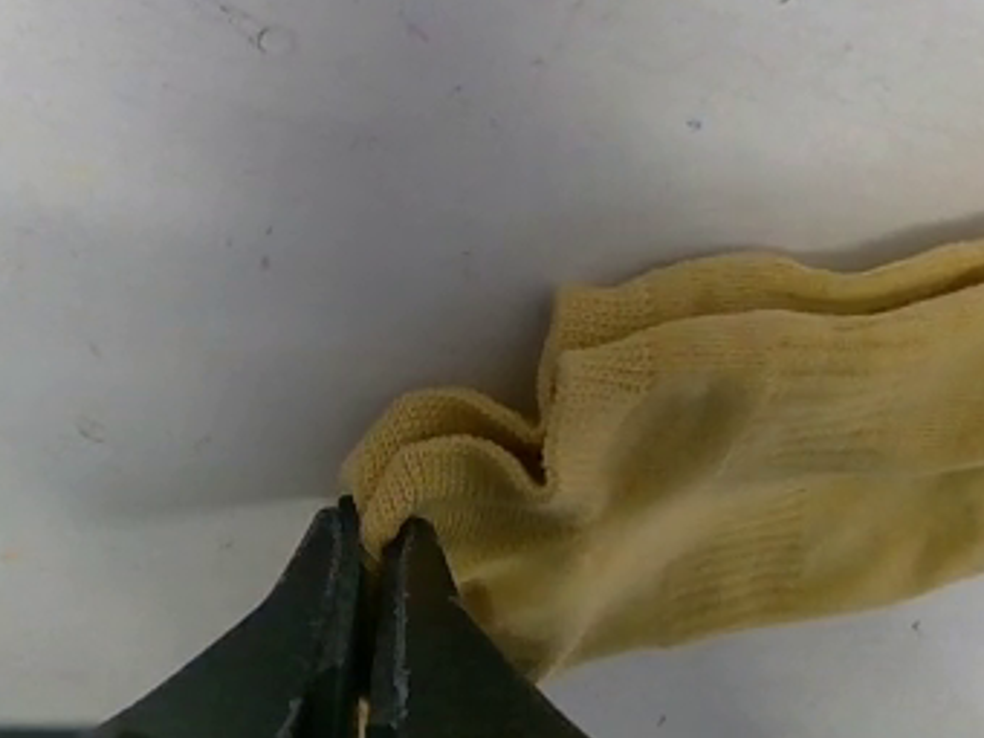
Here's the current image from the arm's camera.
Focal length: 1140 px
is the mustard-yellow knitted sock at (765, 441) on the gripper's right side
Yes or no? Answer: yes
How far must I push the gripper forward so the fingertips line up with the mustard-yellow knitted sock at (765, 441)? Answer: 1.6 cm
